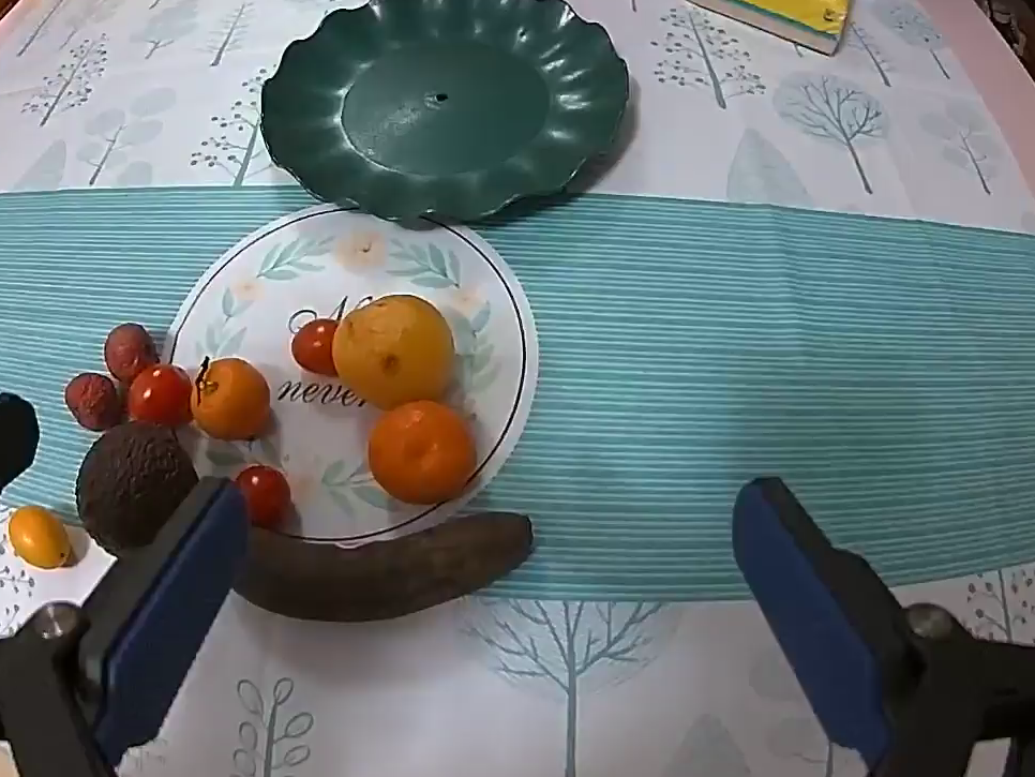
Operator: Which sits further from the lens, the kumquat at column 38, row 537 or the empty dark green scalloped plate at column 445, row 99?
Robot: empty dark green scalloped plate
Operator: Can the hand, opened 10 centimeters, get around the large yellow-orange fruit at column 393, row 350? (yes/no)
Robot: Yes
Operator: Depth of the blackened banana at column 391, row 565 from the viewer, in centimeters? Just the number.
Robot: 24.1
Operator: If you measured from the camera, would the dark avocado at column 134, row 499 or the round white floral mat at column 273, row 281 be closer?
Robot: dark avocado
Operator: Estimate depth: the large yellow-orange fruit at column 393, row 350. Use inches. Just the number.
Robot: 10.8
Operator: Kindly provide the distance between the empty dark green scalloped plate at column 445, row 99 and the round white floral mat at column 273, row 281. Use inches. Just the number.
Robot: 6.5
